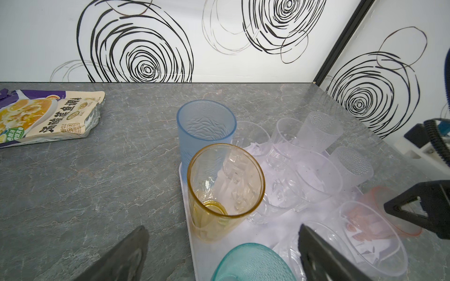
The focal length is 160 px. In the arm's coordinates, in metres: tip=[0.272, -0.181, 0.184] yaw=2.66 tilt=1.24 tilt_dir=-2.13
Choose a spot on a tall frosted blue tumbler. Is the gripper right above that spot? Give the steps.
Tall frosted blue tumbler: pixel (197, 119)
Where the gripper would land: (197, 272)
Offset right in the image: about -0.028 m
Offset up in the image: about 0.167 m
Image right, in the arm's axes = (cos(yaw), sin(yaw)) = (cos(2.66), sin(2.66)) = (-0.886, 0.463)
Image up, in the arm's axes = (-sin(yaw), cos(yaw)) = (-0.463, -0.886)
Move = offset right * image right + offset up * image up = -0.028 * (-0.886, 0.463) + 0.167 * (-0.463, -0.886) = (-0.053, -0.161) m
Target = tip + move = (0.272, -0.181) + (-0.053, -0.161) = (0.219, -0.342) m
Distance to move = sqrt((-0.053)^2 + (-0.161)^2) = 0.169 m
Lined up (within 0.02 m)? 0.169 >= 0.02, so no
